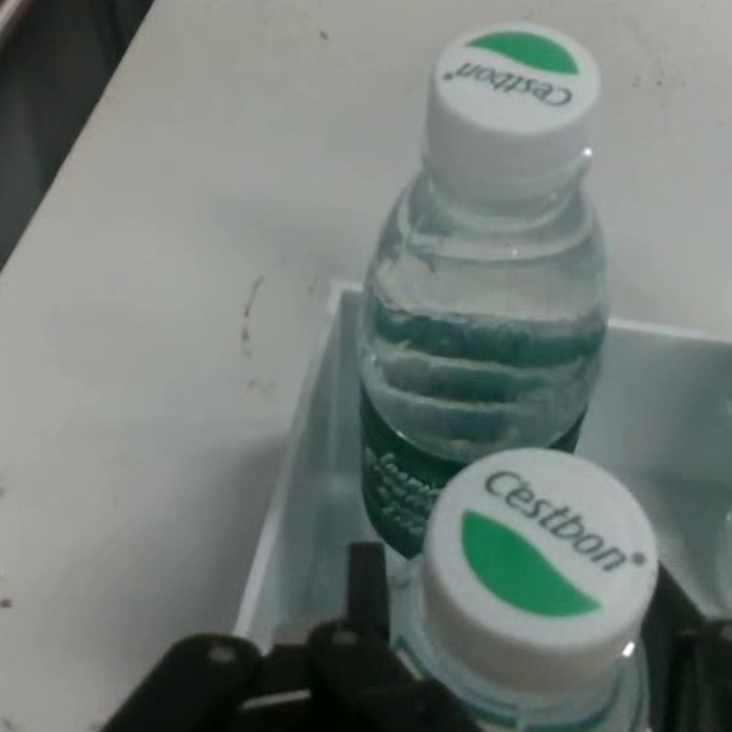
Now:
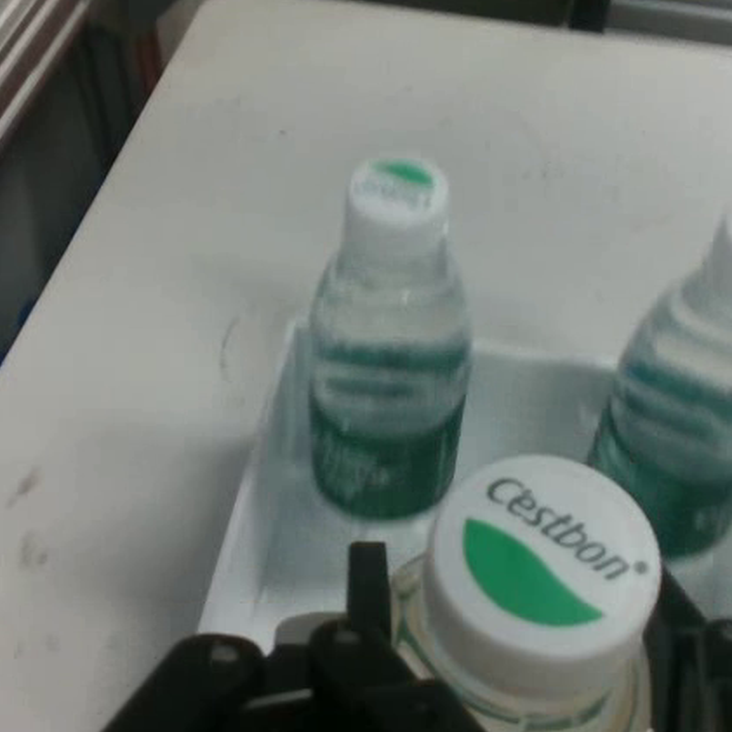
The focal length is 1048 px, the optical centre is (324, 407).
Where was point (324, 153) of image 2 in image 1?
[375, 60]
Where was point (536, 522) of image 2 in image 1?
moved
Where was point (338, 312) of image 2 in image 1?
[408, 270]
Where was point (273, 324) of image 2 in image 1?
[311, 281]
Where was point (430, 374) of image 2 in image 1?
[545, 369]
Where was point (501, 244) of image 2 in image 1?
[607, 174]
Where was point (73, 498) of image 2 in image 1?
[48, 516]
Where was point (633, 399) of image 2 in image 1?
out of view
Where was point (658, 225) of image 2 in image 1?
out of view
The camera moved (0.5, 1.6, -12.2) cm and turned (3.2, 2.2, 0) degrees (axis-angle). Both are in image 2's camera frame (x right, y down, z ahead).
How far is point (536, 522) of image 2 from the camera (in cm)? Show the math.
Match in image 1: it moved, so can't triangulate
Estimated depth ≈ 15.8 cm
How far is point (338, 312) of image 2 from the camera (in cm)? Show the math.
Match in image 1: (408, 270)
Lens distortion: small
With the camera's turn undone = (408, 270) rotated by (-3.2, -2.2, 0) degrees = (367, 329)
Parallax in x = 367 - 338 = 29 px
Pixels from centre = 367 - 324 = 43 px
Depth = (focal length × move right - pixels from centre × move ahead) / parallax = (1048 × 0.5 - 43 × (-12.2)) / 29 = (524 - (-524.6)) / 29 = 1048.6 / 29 = 36.2 cm
